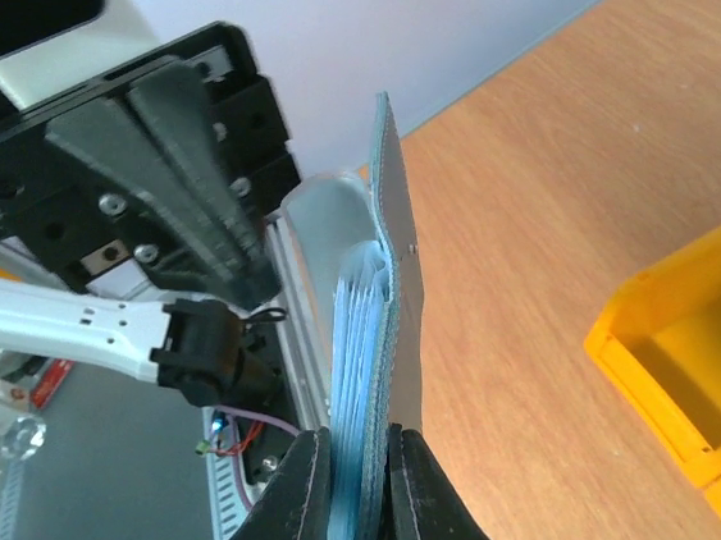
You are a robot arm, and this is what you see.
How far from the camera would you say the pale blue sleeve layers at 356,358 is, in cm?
9.3 centimeters or so.
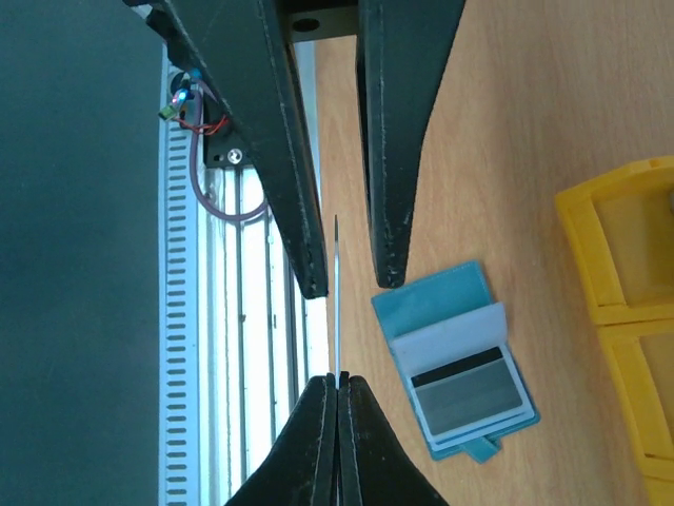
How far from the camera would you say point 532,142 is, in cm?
40.6 centimeters or so.
